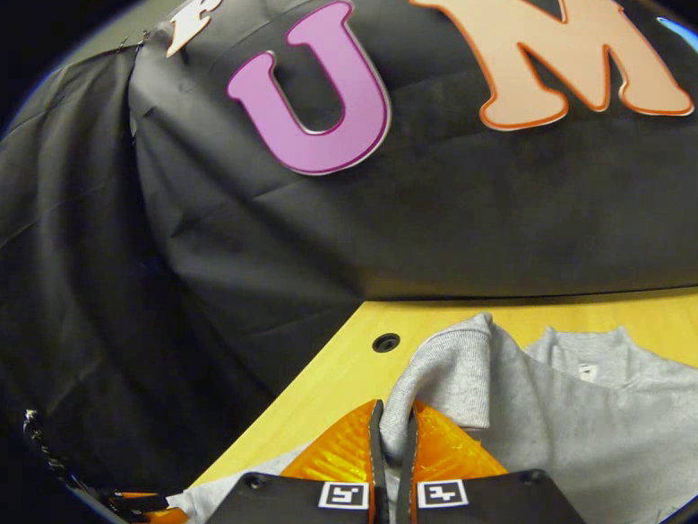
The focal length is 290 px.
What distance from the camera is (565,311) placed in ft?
1.181

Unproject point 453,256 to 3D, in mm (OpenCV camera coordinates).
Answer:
(172, -12, 453)

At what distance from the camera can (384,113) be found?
1.173 ft

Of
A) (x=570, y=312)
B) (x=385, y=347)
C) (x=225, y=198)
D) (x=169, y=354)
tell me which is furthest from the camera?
(x=169, y=354)

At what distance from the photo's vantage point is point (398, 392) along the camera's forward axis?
0.120 m

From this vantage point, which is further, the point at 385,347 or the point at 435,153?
the point at 385,347

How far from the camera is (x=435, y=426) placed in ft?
0.313

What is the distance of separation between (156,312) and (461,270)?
78.0 centimetres

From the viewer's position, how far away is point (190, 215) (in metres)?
0.634

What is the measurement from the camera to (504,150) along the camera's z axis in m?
0.322

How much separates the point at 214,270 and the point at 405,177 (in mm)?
525

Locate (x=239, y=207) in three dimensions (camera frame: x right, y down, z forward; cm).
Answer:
(-24.2, -13.5, 59.3)

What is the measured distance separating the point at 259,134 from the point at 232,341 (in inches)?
24.48

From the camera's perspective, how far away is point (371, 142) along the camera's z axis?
398 mm

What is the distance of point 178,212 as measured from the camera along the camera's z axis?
636mm

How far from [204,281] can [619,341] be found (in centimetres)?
87.0

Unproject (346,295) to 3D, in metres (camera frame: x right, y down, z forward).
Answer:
(-0.007, 0.083, 0.628)

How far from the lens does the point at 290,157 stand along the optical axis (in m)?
0.482

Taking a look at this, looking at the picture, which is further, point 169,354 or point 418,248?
point 169,354

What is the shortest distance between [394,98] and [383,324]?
46.9 centimetres

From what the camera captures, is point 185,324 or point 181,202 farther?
point 185,324

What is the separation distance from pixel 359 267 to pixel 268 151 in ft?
1.027

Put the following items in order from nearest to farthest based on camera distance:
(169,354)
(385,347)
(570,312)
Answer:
(570,312)
(385,347)
(169,354)
